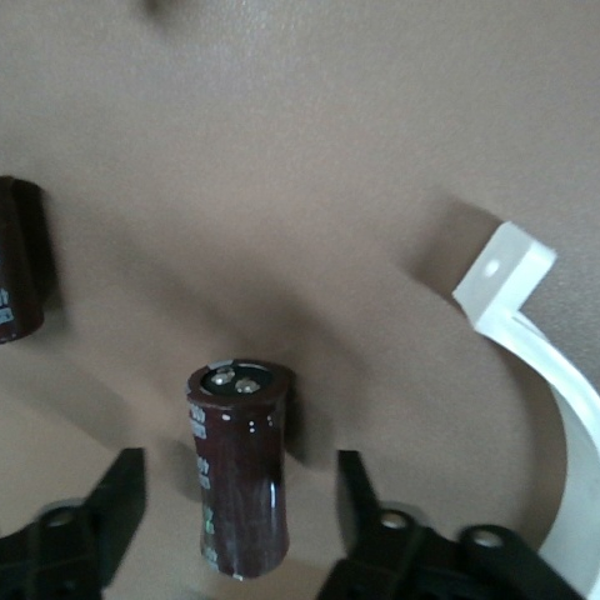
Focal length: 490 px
On which side, left or right, of the fingers is the white curved bracket?
Answer: right
For the white curved bracket, give the up-or-down offset from the gripper's boresight in the wrist image. Use cm.
Answer: 0.9 cm down
Say whether I should move up or down, in my camera's view, to point at the capacitor at (236, 396).
Answer: up
